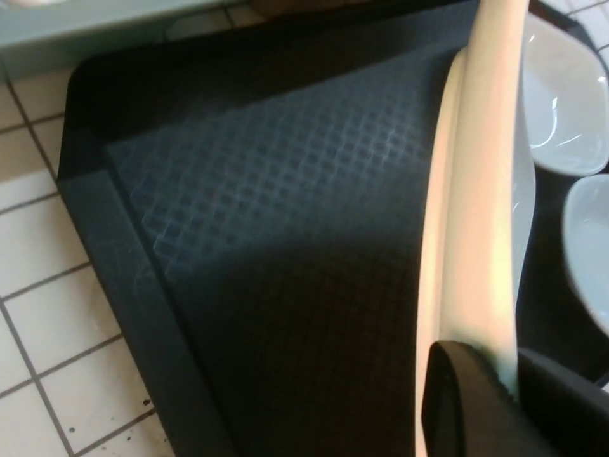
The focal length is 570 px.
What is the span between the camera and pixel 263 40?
0.354m

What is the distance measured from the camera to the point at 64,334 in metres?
0.262

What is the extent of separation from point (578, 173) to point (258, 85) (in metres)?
0.237

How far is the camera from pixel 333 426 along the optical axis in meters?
0.306

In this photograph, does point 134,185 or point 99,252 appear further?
point 134,185

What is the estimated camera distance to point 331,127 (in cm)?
36.4

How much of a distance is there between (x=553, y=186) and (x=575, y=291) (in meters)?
0.082

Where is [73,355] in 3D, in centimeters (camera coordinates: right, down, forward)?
(-10.8, 5.9, 26.1)

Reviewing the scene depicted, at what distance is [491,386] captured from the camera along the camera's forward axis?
98 mm

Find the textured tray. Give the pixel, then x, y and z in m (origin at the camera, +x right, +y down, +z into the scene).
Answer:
(270, 191), at (-0.020, -0.022, 0.331)

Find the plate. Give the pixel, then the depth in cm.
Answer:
[469, 191], 12.7 cm

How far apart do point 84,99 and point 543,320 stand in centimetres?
31.6

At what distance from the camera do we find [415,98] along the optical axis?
0.403m

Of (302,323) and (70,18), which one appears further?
(302,323)

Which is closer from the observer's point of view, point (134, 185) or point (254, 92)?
point (134, 185)

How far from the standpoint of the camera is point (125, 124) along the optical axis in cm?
30.4

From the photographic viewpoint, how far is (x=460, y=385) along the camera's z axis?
100 mm

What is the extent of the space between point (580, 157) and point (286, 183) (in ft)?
0.744

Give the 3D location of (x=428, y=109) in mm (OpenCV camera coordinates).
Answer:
(85, -82, 405)
